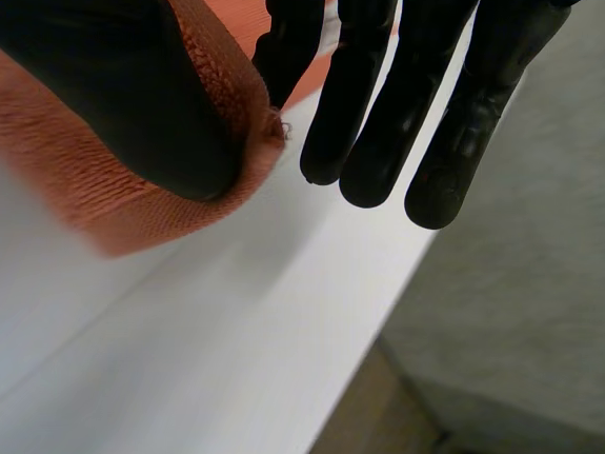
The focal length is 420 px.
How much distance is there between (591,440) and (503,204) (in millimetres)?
701

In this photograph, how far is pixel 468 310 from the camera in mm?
984

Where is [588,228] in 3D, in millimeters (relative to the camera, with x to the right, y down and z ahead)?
(491, 2, 701)

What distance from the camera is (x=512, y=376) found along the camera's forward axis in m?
1.036

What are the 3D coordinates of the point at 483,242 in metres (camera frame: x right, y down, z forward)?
(0.370, 0.032, 0.844)

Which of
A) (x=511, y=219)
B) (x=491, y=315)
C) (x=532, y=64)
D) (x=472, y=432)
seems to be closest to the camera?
(x=532, y=64)

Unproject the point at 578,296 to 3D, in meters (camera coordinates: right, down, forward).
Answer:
(0.532, 0.134, 0.792)

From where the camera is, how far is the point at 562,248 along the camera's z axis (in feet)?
2.464

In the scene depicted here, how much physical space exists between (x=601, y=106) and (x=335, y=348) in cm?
58.2

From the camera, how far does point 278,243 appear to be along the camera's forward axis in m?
0.232

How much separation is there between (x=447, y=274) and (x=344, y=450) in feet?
1.932

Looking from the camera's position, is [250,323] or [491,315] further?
[491,315]

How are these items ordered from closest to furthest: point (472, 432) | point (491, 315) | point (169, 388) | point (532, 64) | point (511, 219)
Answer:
point (169, 388), point (532, 64), point (511, 219), point (491, 315), point (472, 432)

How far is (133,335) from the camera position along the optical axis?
181 millimetres

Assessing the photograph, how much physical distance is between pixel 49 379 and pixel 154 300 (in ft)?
0.158

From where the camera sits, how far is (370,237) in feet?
0.931

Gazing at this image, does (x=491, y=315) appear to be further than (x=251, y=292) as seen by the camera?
Yes

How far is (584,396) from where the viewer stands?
94.1 centimetres

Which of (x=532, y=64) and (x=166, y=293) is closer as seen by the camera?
(x=166, y=293)

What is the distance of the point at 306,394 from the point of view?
24.0cm

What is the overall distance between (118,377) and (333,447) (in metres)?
1.107

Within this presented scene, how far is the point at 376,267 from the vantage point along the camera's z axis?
28.4 cm

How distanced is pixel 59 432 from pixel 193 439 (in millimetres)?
58
